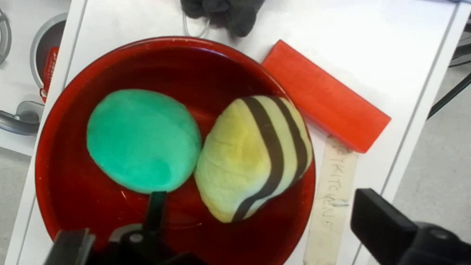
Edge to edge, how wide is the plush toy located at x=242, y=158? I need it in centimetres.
5

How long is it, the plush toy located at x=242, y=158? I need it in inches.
3

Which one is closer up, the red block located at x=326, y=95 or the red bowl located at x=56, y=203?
red bowl

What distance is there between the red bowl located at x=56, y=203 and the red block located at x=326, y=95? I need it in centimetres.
18

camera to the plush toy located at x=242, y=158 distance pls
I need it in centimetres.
16

